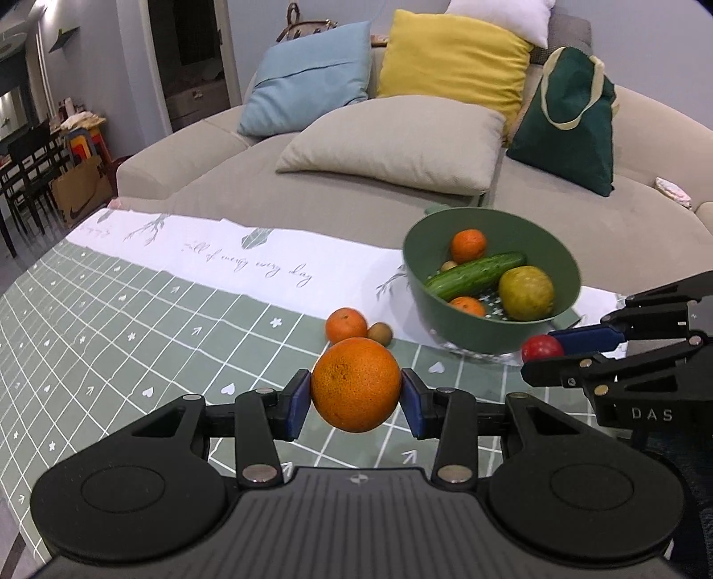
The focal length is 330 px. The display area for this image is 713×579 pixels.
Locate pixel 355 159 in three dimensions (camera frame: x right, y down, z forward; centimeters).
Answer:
(-0.6, -25.9, 58.5)

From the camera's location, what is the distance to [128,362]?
34.3 cm

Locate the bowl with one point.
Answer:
[419, 267]

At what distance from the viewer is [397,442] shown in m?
0.271

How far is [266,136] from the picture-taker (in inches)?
39.47

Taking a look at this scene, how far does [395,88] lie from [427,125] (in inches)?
14.09

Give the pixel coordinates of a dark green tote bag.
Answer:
[568,116]

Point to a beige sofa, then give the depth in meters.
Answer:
(187, 147), 0.845 meters

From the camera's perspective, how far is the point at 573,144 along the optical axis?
1.735 feet

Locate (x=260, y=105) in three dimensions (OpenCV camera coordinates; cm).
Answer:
(-32.4, -63.2, 92.8)

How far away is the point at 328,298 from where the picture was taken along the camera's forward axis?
0.410 meters

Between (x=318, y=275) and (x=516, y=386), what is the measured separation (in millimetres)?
282

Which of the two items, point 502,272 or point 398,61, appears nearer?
point 502,272

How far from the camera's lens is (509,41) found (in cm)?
63.9

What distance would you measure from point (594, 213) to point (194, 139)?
109.6cm

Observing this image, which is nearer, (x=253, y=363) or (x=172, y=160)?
(x=253, y=363)

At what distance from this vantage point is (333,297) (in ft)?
1.349

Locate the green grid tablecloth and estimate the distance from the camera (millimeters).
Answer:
[134, 321], 397 millimeters

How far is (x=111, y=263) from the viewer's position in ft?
1.697

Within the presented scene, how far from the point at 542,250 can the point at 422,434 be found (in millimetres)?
345

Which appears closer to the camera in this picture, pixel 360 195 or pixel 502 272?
pixel 502 272
